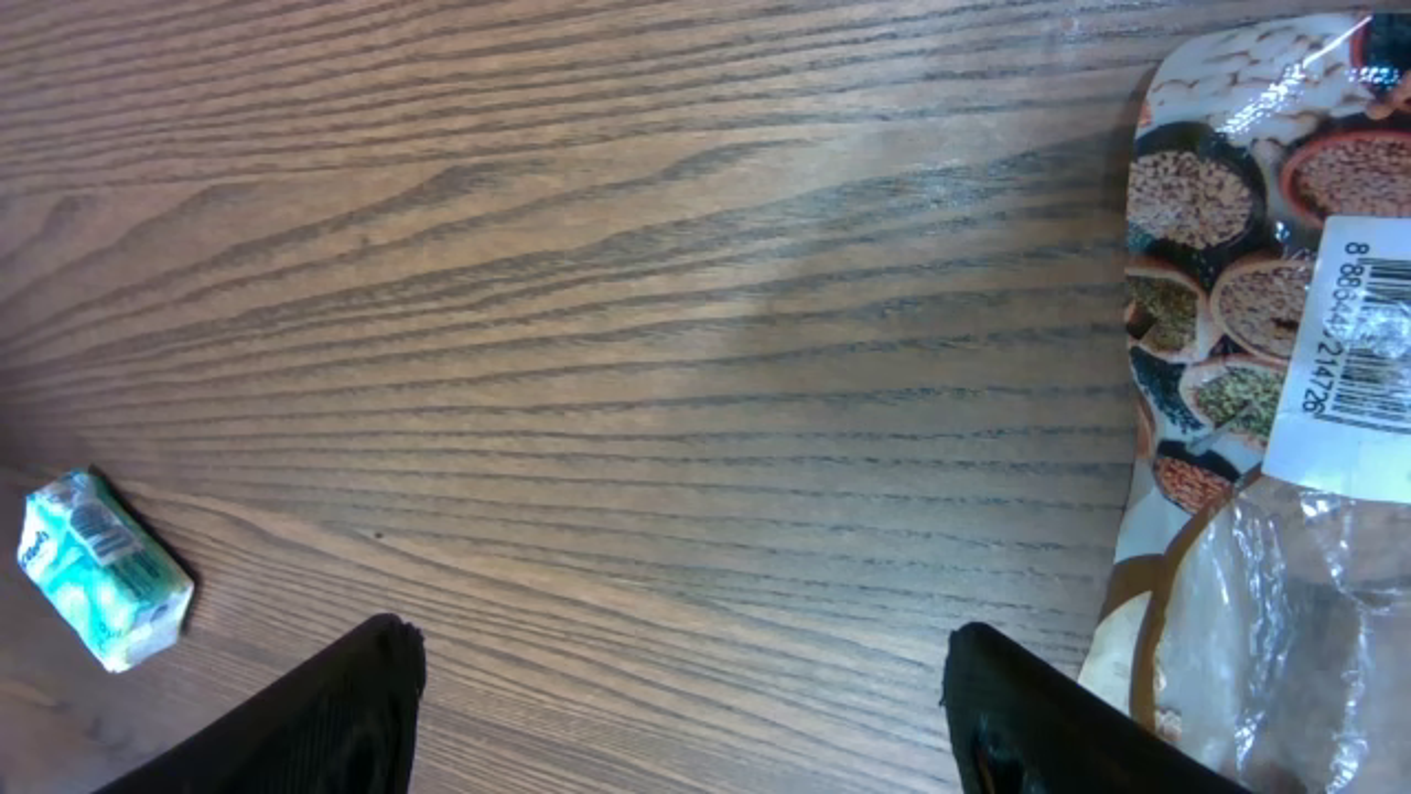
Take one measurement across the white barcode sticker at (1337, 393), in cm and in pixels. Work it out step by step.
Physical span: about 4.0 cm
Opposite edges: (1337, 217), (1337, 495)
Span in pixels = 495 - 217 = 278 px
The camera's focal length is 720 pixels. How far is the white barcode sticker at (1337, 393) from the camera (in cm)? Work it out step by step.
Distance = focal length * physical span / span in pixels = 720 * 4.0 / 278 = 10.4 cm
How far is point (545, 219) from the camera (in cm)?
18.0
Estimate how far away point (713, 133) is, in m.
0.15
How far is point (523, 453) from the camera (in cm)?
20.8
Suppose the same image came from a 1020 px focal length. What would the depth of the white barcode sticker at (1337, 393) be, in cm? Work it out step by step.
Distance = focal length * physical span / span in pixels = 1020 * 4.0 / 278 = 14.7 cm
